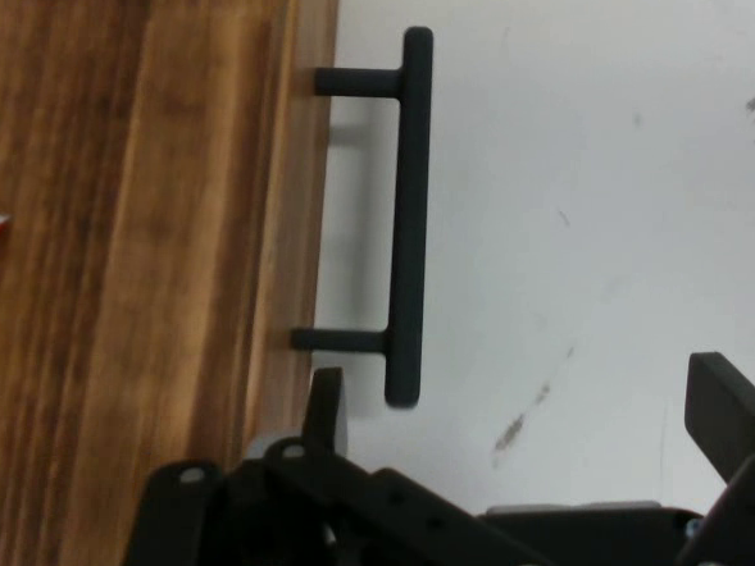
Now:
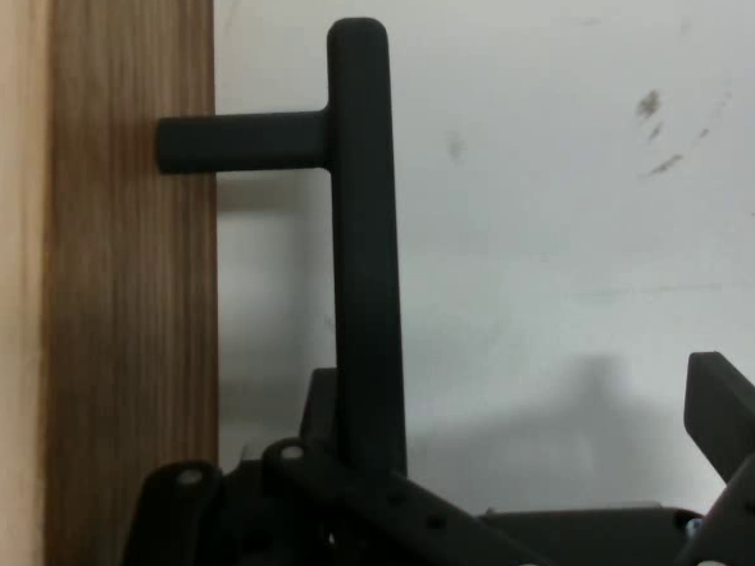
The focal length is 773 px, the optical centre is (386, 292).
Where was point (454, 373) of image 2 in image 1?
[638, 247]
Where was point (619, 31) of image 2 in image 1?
[740, 66]
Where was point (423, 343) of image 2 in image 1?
[619, 230]
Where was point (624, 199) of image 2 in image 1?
[743, 157]
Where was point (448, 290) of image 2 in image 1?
[635, 201]
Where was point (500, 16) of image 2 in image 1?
[669, 52]
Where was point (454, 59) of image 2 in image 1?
[641, 74]
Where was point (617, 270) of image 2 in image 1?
[738, 197]
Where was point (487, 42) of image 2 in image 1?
[661, 66]
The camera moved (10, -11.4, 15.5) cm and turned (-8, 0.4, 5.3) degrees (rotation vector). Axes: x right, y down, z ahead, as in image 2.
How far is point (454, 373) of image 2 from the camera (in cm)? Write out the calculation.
In image 1: (638, 247)
Lens distortion: small
With the camera's turn undone = (638, 247) rotated by (8, -0.4, -5.3) degrees = (627, 114)
Parallax in y = 114 − 373 = -259 px
Pixels from centre = 114 − 292 = -178 px
Depth = (focal length × move down − pixels from centre × move ahead) / parallax = (773 × (-11.4) − (-178) × 15.5) / (-259) = (-8812.2 − (-2759)) / (-259) = -6053.2 / (-259) = 23.4 cm
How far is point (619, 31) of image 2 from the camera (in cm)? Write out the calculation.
In image 1: (740, 66)
Lens distortion: small
With the camera's turn undone = (740, 66) rotated by (8, -0.4, -5.3) degrees = (724, -90)
Parallax in y = -90 − 31 = -121 px
Pixels from centre = -90 − 292 = -382 px
Depth = (focal length × move down − pixels from centre × move ahead) / parallax = (773 × (-11.4) − (-382) × 15.5) / (-121) = (-8812.2 − (-5921)) / (-121) = -2891.2 / (-121) = 23.9 cm
